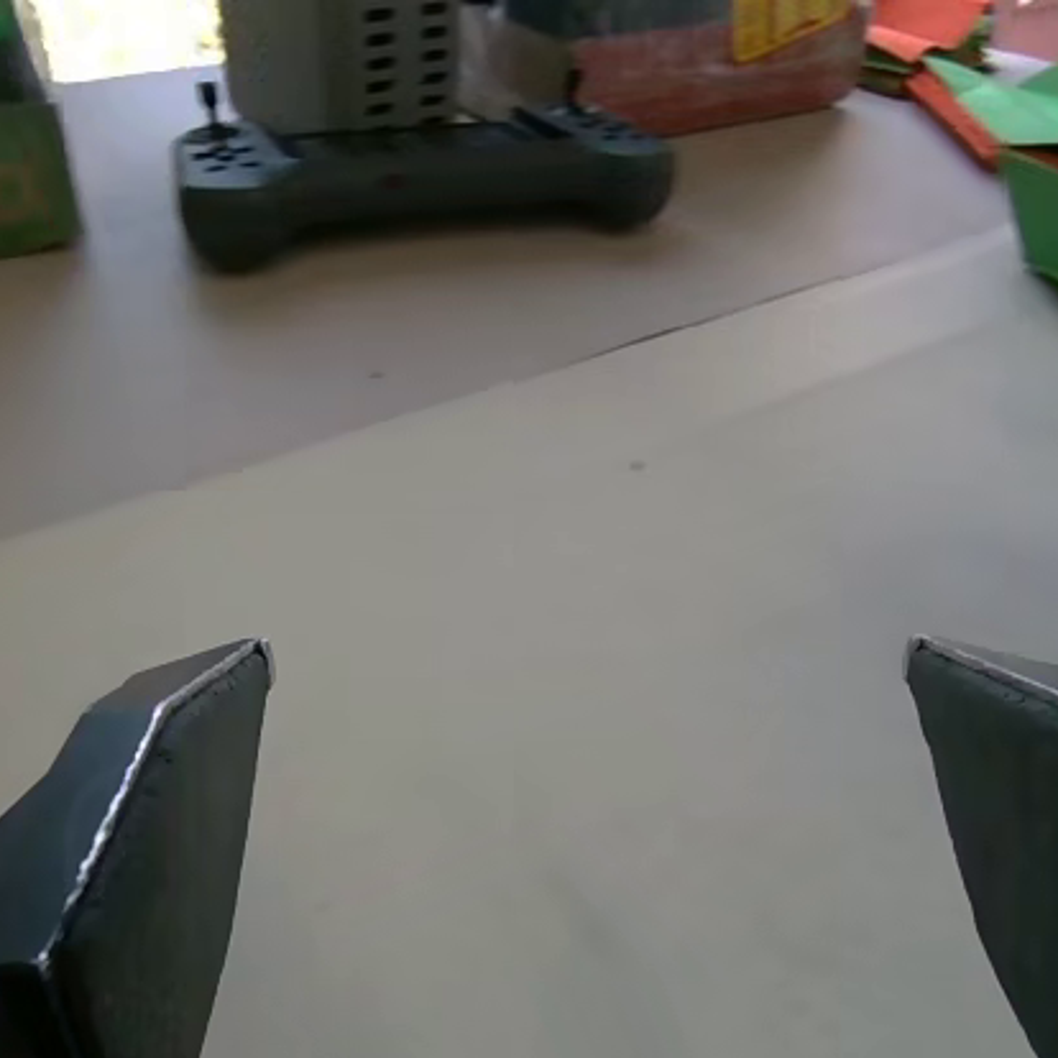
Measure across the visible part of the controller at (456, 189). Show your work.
True size ≈ 19.8 cm
Edge pixels: (178, 174), (665, 201)
Size in the image = √((665 - 178)² + (201 - 174)²) = 488 px
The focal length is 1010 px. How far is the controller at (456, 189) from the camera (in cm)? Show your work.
Depth = focal length × true size / size in the image = 1010 × 19.8 / 488 = 41.0 cm
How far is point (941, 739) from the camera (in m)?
0.10
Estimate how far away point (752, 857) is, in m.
0.19
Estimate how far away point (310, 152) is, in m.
0.40
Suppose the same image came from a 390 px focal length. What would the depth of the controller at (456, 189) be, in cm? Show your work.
Depth = focal length × true size / size in the image = 390 × 19.8 / 488 = 15.8 cm
